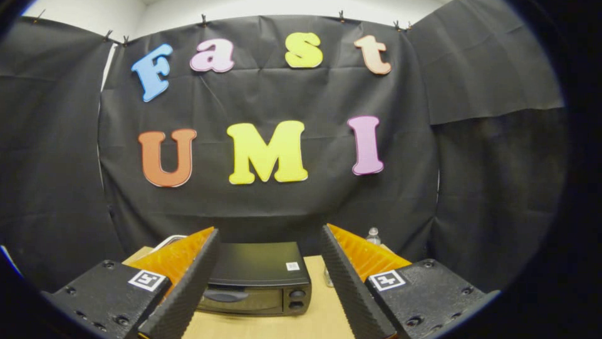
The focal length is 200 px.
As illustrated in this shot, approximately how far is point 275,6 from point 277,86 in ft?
2.39

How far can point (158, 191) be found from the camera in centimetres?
80.3

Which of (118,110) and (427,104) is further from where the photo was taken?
(427,104)

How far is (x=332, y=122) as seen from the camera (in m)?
0.93

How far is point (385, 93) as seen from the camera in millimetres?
923

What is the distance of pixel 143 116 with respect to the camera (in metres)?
0.77

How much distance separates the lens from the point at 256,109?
34.42 inches

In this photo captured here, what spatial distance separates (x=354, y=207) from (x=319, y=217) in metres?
0.18

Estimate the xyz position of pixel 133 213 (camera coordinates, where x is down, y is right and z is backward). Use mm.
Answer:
(311, -879, -778)

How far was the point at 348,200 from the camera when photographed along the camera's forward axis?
37.54 inches

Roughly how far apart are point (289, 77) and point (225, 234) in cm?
92.6

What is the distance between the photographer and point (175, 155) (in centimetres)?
82.3

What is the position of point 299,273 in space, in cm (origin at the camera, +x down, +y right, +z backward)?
(30.2, 0.6, -44.6)

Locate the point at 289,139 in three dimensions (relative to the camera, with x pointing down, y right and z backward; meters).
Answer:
(-0.156, -0.053, -0.911)

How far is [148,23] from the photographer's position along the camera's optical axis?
75.0cm

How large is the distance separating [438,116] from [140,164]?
64.74 inches

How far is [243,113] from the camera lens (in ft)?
2.86

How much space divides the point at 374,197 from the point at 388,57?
90.3 centimetres

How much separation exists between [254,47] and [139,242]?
1.39 meters

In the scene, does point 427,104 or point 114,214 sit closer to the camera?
point 114,214
